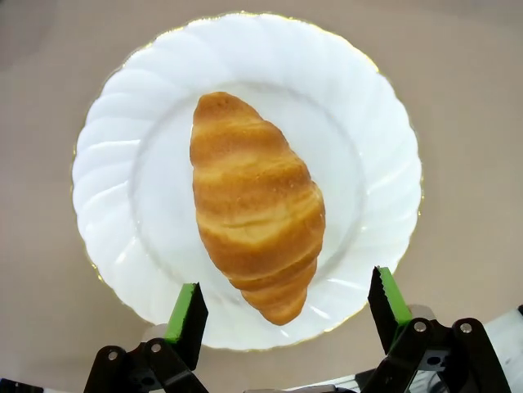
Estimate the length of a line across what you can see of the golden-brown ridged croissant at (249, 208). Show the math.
Real size ≈ 6.7 cm
Opposite edges: (196, 214), (322, 200)
Size in pixels = √((322 - 196)² + (214 - 200)²) = 127 px
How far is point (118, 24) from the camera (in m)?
0.143
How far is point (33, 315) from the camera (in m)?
0.206
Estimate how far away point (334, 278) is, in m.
0.198
